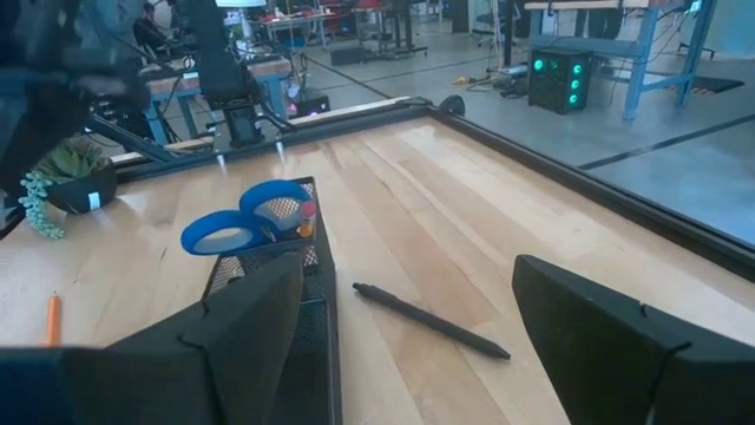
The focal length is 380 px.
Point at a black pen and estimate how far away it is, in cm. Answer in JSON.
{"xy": [368, 291], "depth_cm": 34.5}
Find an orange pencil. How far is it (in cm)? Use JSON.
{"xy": [53, 306], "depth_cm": 38.0}
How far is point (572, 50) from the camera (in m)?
3.090
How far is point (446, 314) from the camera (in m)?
0.316
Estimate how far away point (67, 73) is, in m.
0.261
